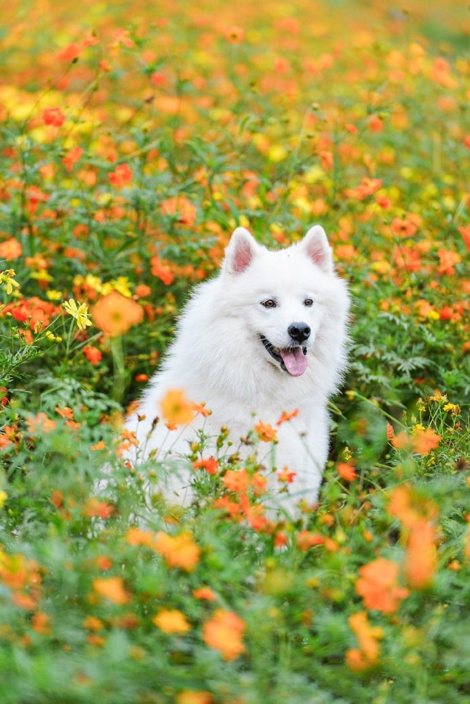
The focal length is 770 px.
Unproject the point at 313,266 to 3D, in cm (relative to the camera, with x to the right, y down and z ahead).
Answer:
(37, -41, 365)

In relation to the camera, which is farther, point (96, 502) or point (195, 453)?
point (195, 453)

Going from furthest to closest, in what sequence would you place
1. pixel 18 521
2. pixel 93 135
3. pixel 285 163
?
pixel 93 135
pixel 285 163
pixel 18 521

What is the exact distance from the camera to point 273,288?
3484mm

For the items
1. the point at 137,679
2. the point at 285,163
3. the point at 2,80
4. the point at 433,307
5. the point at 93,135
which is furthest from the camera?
the point at 2,80

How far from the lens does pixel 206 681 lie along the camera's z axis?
79.4 inches

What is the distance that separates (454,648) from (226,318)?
175 centimetres

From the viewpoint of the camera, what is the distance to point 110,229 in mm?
4598

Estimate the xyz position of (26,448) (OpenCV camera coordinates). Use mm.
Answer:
(-695, 321, 2562)

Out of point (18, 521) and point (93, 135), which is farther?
point (93, 135)

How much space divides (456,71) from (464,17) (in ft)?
15.8

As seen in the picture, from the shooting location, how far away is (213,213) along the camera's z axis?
4.61 m

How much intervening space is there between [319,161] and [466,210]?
137 centimetres

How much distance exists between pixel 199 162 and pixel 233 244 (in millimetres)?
1800

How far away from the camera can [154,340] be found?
452cm

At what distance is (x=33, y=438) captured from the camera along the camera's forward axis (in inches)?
109

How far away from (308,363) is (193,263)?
59.1 inches

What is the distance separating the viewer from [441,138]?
654 centimetres

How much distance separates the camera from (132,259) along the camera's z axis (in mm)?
4750

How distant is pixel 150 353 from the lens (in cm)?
454

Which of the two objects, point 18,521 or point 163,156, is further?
point 163,156

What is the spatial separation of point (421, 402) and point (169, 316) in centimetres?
174

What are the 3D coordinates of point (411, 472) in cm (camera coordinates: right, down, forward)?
(56, 39, 246)
